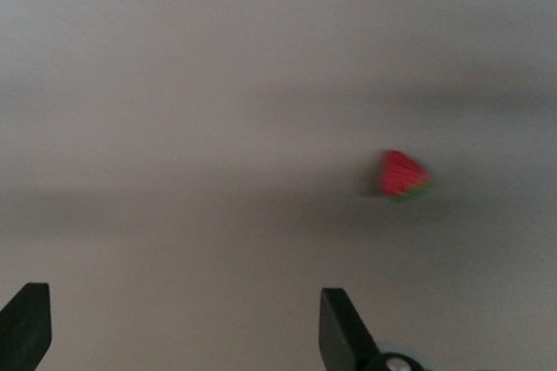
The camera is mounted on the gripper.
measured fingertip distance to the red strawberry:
22.8 centimeters
